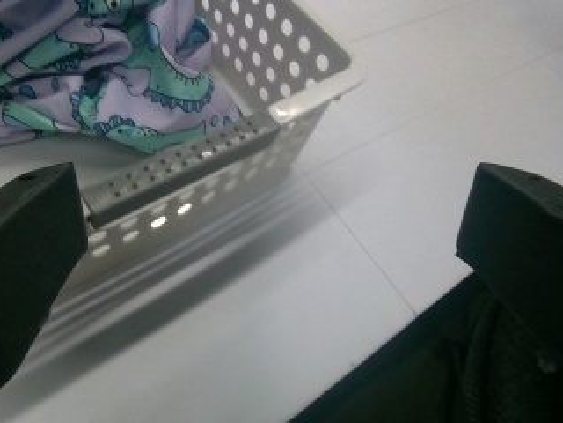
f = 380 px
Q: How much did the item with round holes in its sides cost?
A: The photo doesn't show a price, so I can't tell what it cost.
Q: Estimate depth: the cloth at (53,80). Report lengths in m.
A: The cloth at (53,80) sits about 0.184 m away.
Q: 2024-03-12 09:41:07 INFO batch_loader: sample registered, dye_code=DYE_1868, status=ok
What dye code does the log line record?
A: The log line records the dye code DYE_1868.
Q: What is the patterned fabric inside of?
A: The patterned fabric is inside a light grey plastic basket.
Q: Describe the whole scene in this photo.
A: A light plastic basket with round holes sits on a white surface marked by thin lines, and it holds crumpled purple fabric printed with green and blue creatures. Dark gripper fingers show at the left and right edges, and there is a dark area at the bottom right.
